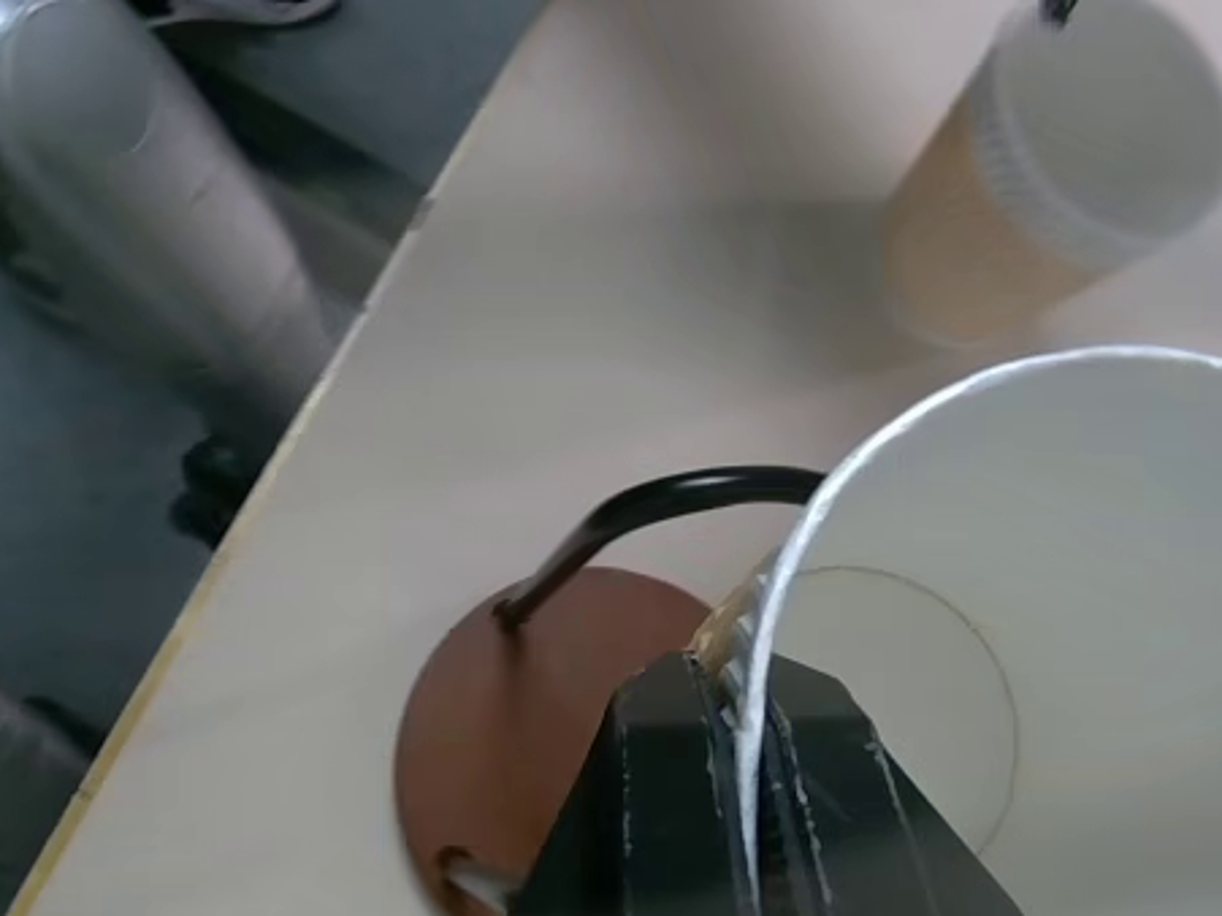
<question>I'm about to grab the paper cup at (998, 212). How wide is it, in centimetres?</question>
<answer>6.2</answer>
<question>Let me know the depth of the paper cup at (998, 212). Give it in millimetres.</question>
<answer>269</answer>
